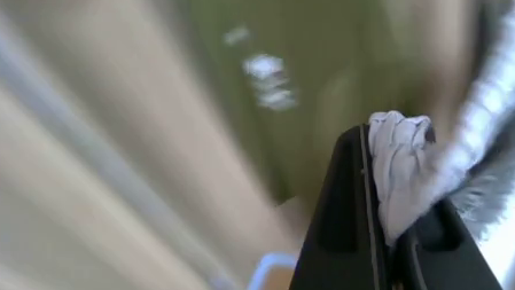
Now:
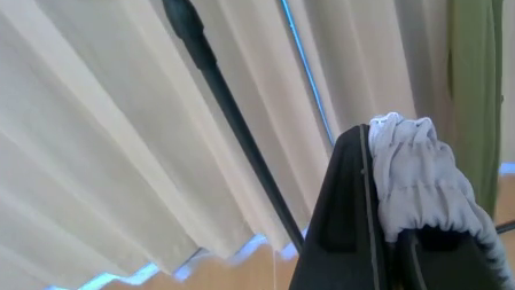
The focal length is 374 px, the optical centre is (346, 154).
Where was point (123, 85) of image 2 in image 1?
out of view
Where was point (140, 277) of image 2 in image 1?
out of view
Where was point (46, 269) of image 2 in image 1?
out of view
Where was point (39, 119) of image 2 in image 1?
out of view
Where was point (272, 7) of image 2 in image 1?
[35, 119]
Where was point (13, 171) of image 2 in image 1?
out of view
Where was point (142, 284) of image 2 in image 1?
out of view
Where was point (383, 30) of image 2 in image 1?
[192, 111]
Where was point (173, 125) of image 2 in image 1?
out of view
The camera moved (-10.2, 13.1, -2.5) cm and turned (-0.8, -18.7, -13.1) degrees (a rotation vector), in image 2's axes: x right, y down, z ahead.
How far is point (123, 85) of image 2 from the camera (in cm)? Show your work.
Same point in image 1: out of view, so can't triangulate
Depth ≈ 75.6 cm
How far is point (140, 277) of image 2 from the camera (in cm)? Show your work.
Same point in image 1: out of view, so can't triangulate
Depth ≈ 119.9 cm
